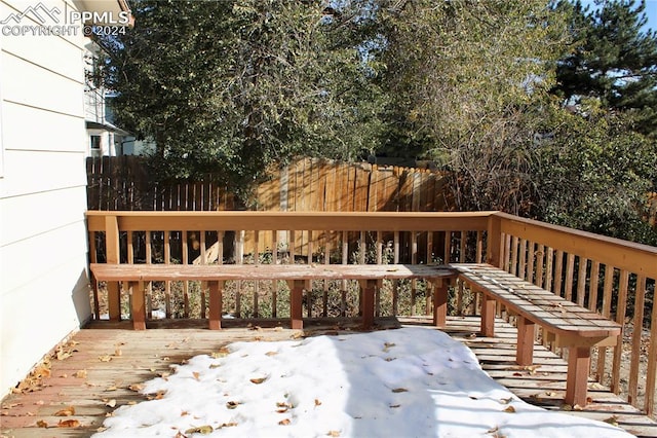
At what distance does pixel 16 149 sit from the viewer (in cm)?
285

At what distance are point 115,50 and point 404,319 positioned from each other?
18.5 feet

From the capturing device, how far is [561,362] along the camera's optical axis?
3461 millimetres

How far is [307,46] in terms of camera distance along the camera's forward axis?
6.17 meters

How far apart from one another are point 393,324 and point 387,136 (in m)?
7.49

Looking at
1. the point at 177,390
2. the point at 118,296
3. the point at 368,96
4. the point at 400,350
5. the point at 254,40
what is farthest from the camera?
the point at 368,96

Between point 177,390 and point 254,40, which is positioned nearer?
point 177,390

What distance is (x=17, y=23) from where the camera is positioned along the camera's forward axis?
284cm

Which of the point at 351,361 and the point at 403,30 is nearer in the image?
the point at 351,361

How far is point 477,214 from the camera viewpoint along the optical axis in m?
4.52

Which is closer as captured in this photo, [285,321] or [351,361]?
[351,361]

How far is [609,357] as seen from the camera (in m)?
5.55

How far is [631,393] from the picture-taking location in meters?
2.77

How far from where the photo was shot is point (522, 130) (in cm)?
691

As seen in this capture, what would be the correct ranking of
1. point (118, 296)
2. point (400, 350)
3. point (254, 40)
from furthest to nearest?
point (254, 40)
point (118, 296)
point (400, 350)

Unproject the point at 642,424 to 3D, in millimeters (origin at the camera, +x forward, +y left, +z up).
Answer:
(2576, -1636, -1068)

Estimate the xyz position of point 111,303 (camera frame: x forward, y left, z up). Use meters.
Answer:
(4.15, 1.83, -0.71)

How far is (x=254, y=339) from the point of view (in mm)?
3807

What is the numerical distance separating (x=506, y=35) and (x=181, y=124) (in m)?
4.85

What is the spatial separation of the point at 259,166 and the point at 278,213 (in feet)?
10.3

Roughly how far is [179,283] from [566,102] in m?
11.8

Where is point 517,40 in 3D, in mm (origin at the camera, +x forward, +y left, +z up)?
(7492, -2874, 2702)

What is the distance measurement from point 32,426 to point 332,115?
5.04 m
